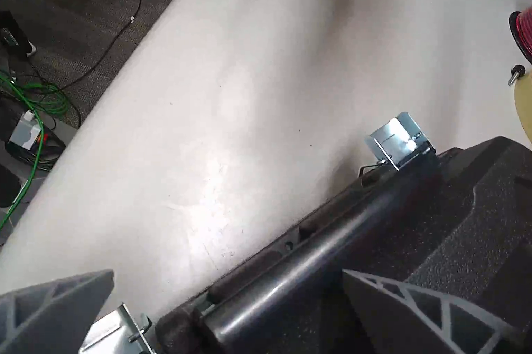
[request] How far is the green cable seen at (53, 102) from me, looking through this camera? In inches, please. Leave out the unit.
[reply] 42.9
